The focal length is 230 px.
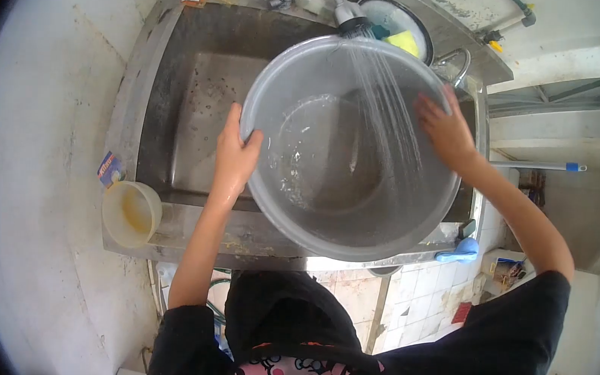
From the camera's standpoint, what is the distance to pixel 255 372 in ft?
0.595

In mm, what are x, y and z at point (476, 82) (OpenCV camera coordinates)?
(698, -427, 660)

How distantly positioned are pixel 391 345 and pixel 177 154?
7.151 ft

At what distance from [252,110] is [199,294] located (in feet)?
0.897

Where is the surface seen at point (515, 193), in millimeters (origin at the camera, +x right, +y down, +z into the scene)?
(286, 9, 210)

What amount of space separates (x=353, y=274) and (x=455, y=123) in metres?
1.389

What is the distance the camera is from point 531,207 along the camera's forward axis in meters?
0.194

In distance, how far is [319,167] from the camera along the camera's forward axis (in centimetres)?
52.9

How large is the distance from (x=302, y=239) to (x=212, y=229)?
117 mm

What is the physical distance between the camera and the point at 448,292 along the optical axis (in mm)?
1816

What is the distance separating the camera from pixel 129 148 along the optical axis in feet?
1.291

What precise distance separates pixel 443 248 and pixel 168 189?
92.2cm

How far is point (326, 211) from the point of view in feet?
1.639

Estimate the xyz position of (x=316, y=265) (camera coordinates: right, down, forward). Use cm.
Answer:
(10.6, 51.9, 148.5)

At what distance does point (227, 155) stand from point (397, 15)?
21.36 inches

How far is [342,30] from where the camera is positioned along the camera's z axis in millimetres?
273

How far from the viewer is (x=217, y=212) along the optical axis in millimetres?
265

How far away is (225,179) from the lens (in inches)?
10.36
